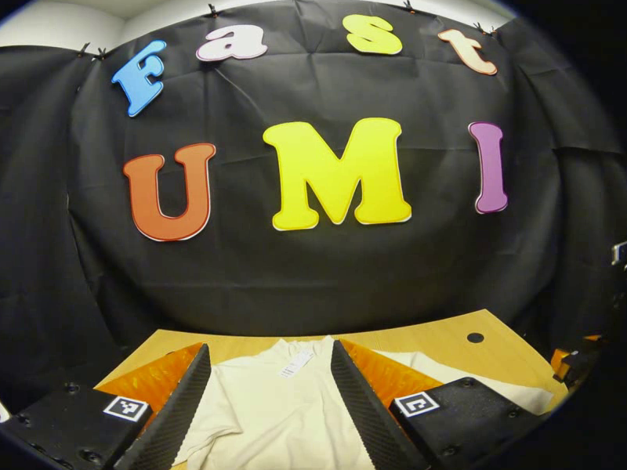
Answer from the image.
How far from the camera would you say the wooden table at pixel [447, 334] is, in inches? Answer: approx. 21.9 in
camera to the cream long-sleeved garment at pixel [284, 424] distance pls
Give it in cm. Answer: approx. 31.3 cm
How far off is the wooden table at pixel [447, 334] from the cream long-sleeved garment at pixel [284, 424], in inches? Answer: approx. 18.8 in
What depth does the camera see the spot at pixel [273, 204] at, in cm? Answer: approx. 58.0 cm
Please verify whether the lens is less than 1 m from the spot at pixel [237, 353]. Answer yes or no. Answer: yes
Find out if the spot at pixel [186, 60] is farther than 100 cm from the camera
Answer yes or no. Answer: no
